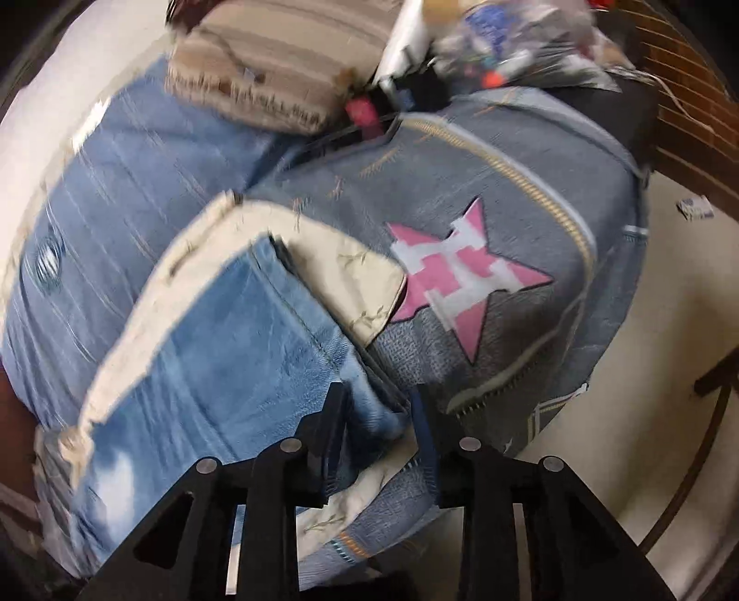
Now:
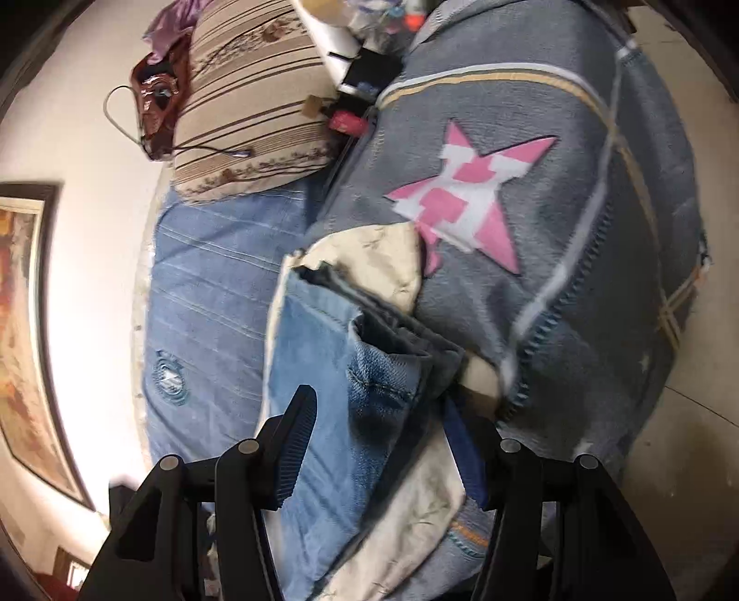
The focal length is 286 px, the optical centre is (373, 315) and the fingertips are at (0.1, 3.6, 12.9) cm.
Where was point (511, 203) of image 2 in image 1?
[493, 309]
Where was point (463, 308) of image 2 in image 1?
[416, 367]
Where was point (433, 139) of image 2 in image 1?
[453, 202]
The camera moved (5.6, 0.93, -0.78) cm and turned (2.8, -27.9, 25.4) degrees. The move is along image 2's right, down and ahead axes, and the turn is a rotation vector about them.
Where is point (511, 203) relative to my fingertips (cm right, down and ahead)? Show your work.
In image 1: (493, 309)
Lens distortion: large, but it mostly cancels out here
Without the rotation = (493, 309) rotated by (-2.8, 27.9, -25.4) degrees = (693, 211)
Disparity in x = 693 − 511 = 182 px
Pixels from centre = 693 − 373 = 320 px
Depth = (focal length × move right − pixels from centre × move ahead) ÷ disparity = (286 × 5.6 − 320 × (-0.78)) ÷ 182 = (1601.6 − (-249.6)) ÷ 182 = 1851.2 ÷ 182 = 10.2 cm
Right of the camera ≈ 5.7 cm
Down from the camera ≈ -4.6 cm
From the fingertips = (right, down, depth) − fingertips = (5.7, -4.6, 10.2) − (0.1, 3.6, 12.9) = (5.6, -8.2, -2.7) cm
Would the fingertips close on that exact spot? no
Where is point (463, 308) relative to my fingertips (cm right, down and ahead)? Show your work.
In image 1: (416, 367)
Lens distortion: small
Without the rotation = (416, 367) rotated by (-2.8, 27.9, -25.4) degrees = (610, 330)
Disparity in x = 610 − 463 = 147 px
Pixels from centre = 610 − 373 = 237 px
Depth = (focal length × move right − pixels from centre × move ahead) ÷ disparity = (286 × 5.6 − 237 × (-0.78)) ÷ 147 = (1601.6 − (-184.86)) ÷ 147 = 1786.46 ÷ 147 = 12.2 cm
Right of the camera ≈ 4.0 cm
Down from the camera ≈ -0.3 cm
From the fingertips = (right, down, depth) − fingertips = (4.0, -0.3, 12.2) − (0.1, 3.6, 12.9) = (3.9, -3.9, -0.7) cm
Would the fingertips close on that exact spot? no
